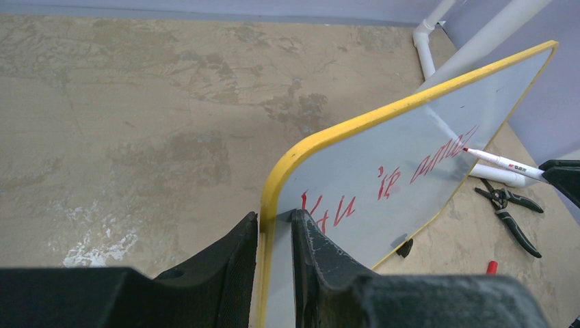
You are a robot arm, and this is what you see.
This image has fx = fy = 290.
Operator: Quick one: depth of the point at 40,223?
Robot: The camera is 295 mm from the point at 40,223.
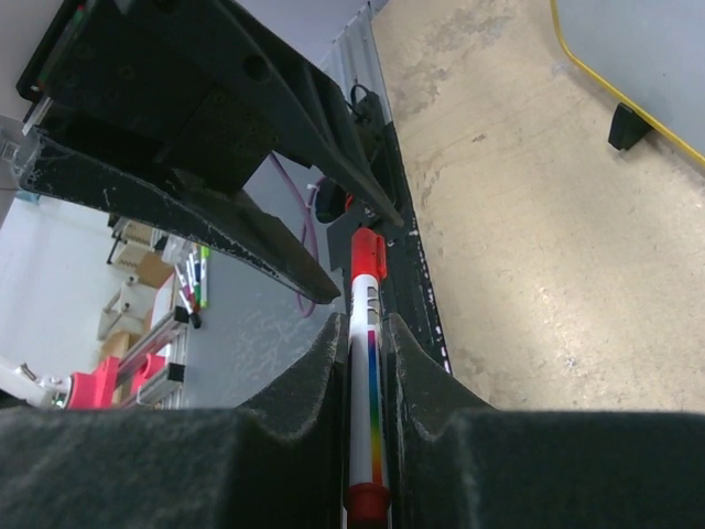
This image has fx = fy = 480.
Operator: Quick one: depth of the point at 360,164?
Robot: The camera is 197 mm from the point at 360,164.
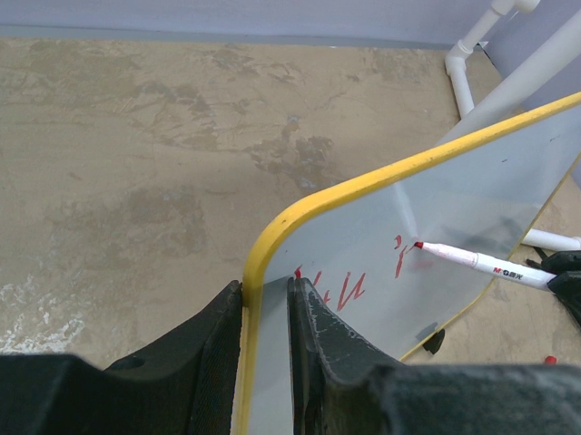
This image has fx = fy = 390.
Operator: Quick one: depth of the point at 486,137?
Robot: The camera is 189 mm from the point at 486,137.
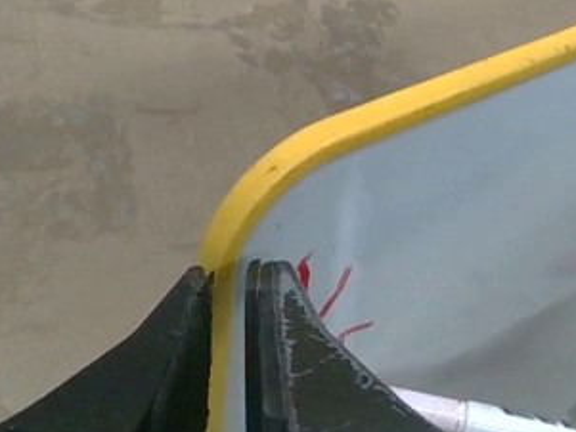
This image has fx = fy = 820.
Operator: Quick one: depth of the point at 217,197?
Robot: The camera is 438 mm from the point at 217,197.
